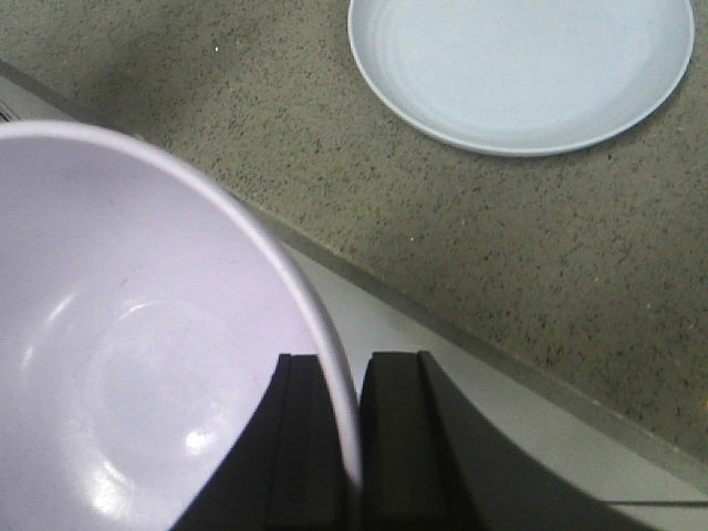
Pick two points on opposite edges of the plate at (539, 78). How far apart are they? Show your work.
Actual span ≈ 20.2 cm
Edges: (363, 78), (682, 78)
Span in the image = 682 - 363 = 319 px
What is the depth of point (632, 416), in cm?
29.1
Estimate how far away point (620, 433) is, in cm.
30.7
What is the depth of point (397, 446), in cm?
8.5
